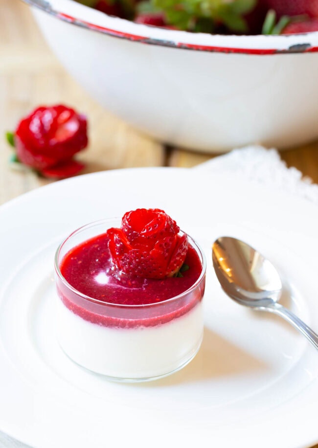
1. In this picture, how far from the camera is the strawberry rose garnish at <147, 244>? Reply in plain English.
The camera is 420 millimetres from the strawberry rose garnish at <147, 244>.
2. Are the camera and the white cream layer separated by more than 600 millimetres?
Nope
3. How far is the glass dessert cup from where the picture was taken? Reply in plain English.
Somewhere near 412 millimetres.
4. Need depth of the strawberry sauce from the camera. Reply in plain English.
I'd say 420 millimetres.
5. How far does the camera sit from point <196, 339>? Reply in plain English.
Depth: 439 millimetres.
